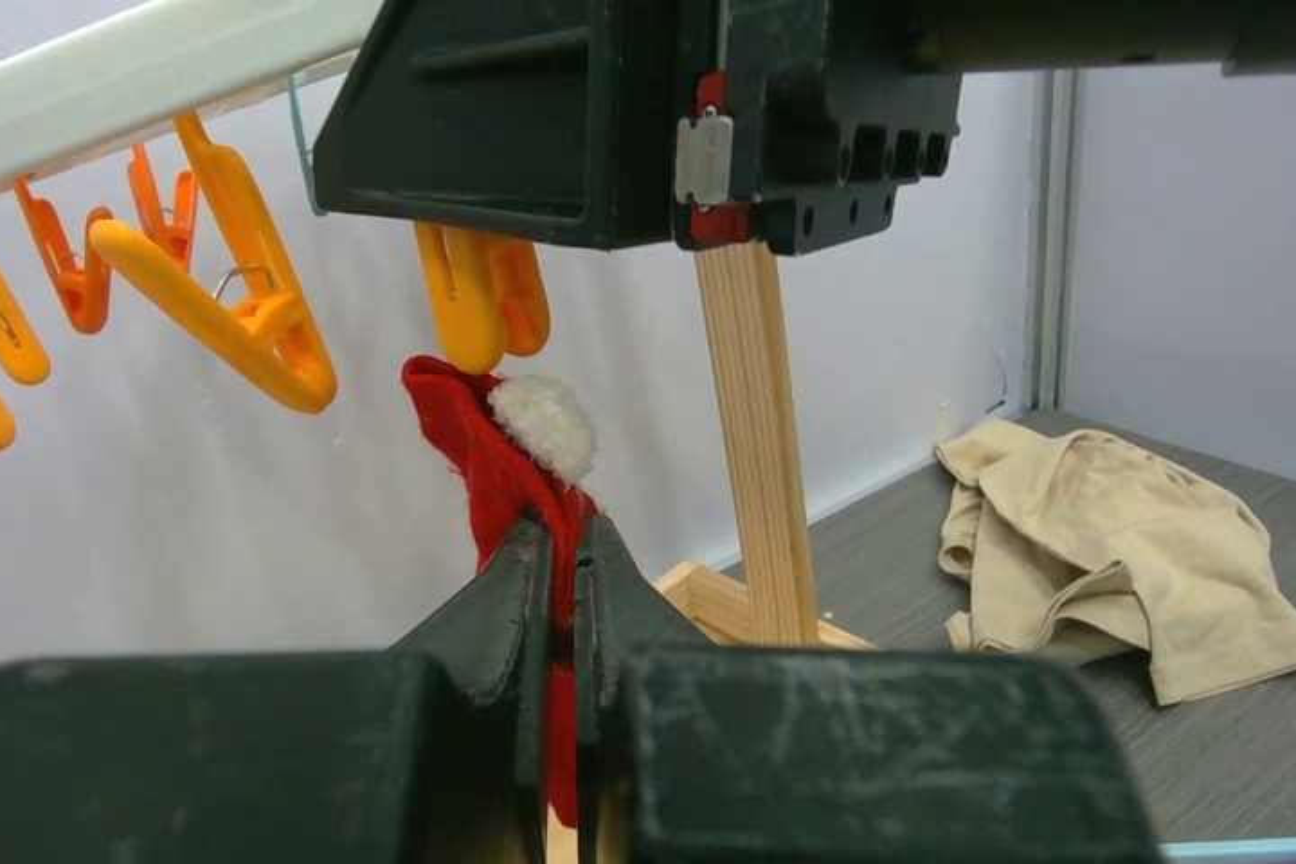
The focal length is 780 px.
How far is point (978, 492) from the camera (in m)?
0.694
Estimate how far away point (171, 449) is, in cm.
50.5
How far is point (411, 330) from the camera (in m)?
0.548
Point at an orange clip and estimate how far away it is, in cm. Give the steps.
Position in the image: (477, 297)
Edges: (431, 302), (540, 277)
Apparent span = √((540 − 431)² + (302 − 277)²) = 112 px
Real span ≈ 2.2 cm
Distance = focal length × real span ÷ apparent span = 780 × 2.2 ÷ 112 = 15.3 cm
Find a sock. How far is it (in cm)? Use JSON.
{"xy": [506, 459], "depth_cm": 12.9}
